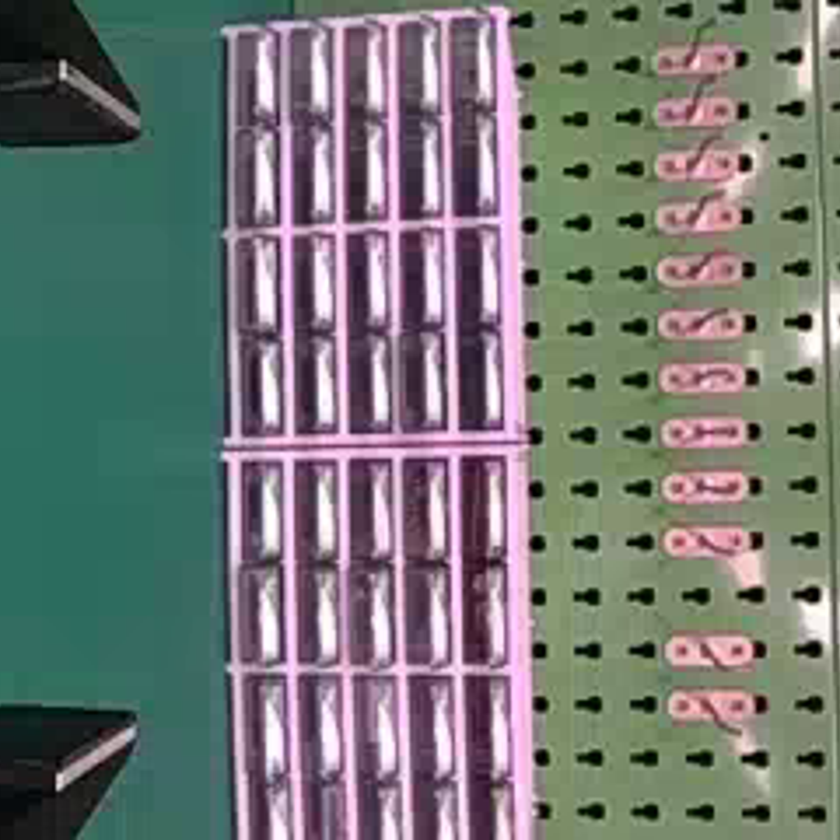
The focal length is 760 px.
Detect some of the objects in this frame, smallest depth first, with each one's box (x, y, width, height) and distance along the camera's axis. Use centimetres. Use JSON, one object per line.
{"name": "pink storage rack", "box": [224, 7, 308, 833], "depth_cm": 56.5}
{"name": "pink plastic hook", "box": [668, 690, 88, 42], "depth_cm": 68.7}
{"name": "pink plastic hook", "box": [665, 634, 95, 38], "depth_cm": 68.9}
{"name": "pink plastic hook", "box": [665, 525, 91, 35], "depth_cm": 69.2}
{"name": "pink plastic hook", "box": [662, 472, 90, 32], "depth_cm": 69.7}
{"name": "pink plastic hook", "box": [662, 416, 87, 32], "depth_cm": 69.8}
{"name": "pink plastic hook", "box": [658, 364, 91, 32], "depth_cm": 70.0}
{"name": "pink plastic hook", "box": [658, 252, 84, 38], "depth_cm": 70.0}
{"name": "pink plastic hook", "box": [658, 308, 88, 32], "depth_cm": 70.0}
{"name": "pink plastic hook", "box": [654, 192, 88, 42], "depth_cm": 70.1}
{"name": "pink plastic hook", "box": [654, 147, 84, 35], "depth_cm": 70.2}
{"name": "pink plastic hook", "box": [654, 94, 84, 36], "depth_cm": 70.3}
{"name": "pink plastic hook", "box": [654, 46, 84, 31], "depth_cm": 70.7}

